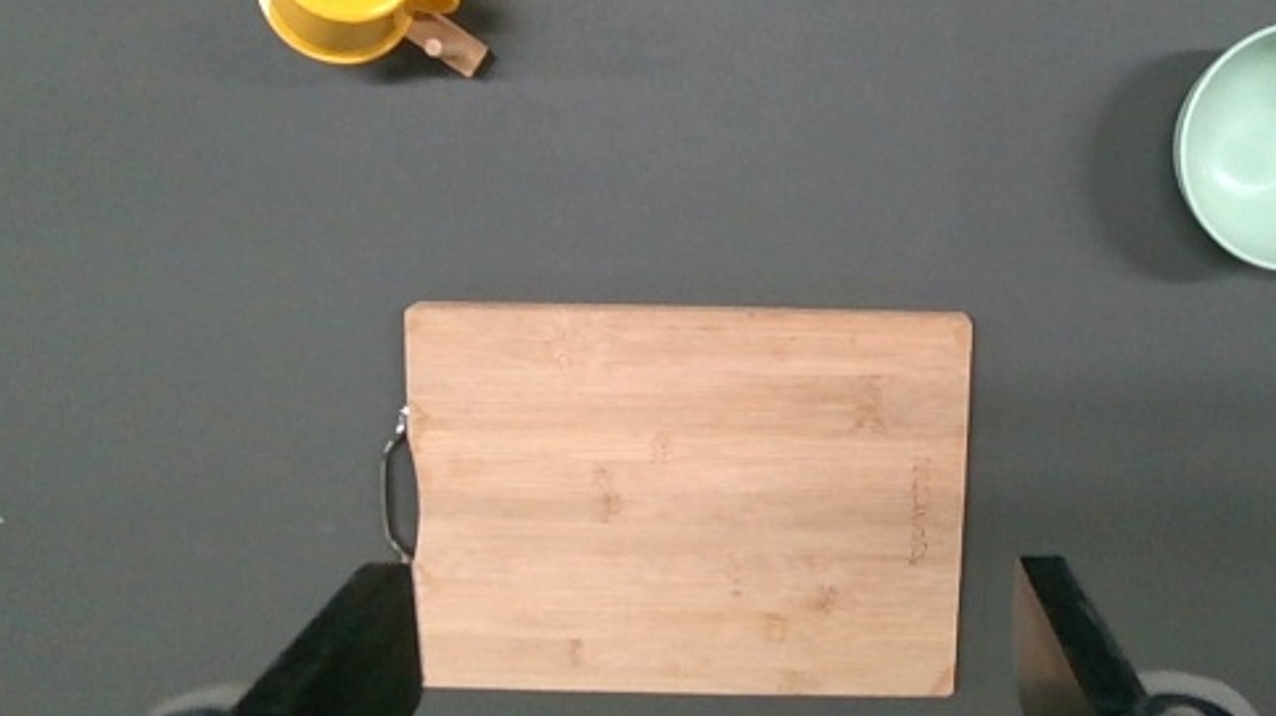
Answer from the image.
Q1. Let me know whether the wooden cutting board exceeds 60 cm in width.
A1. No

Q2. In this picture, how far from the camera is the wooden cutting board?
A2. It's 61.2 cm away.

